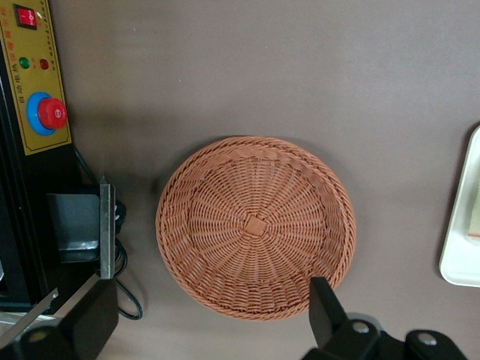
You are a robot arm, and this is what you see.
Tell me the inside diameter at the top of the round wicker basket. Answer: about 0.273 m
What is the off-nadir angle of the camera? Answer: about 18°
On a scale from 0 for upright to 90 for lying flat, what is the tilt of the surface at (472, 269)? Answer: about 89°
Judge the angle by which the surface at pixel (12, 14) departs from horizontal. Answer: about 88°
